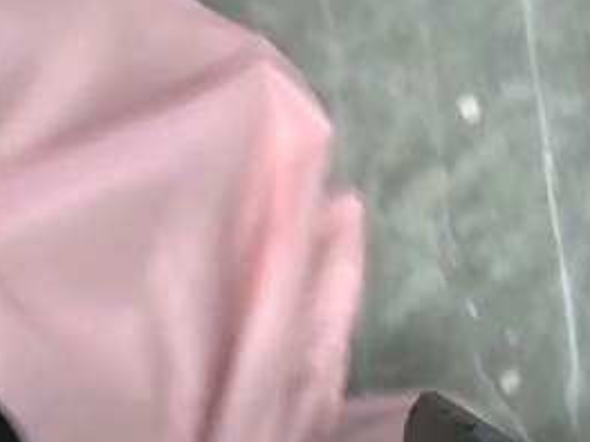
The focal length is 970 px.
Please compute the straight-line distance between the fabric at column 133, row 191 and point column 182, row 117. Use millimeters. 24
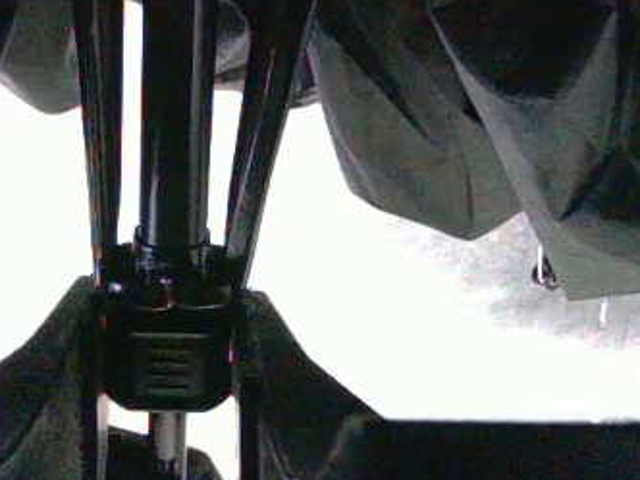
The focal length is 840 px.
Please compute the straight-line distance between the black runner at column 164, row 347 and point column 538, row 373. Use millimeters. 167
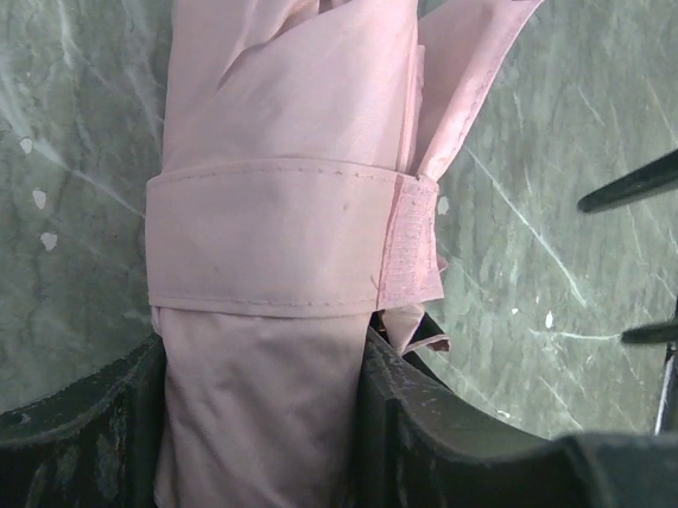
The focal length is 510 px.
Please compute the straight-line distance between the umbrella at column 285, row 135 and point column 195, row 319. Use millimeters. 41
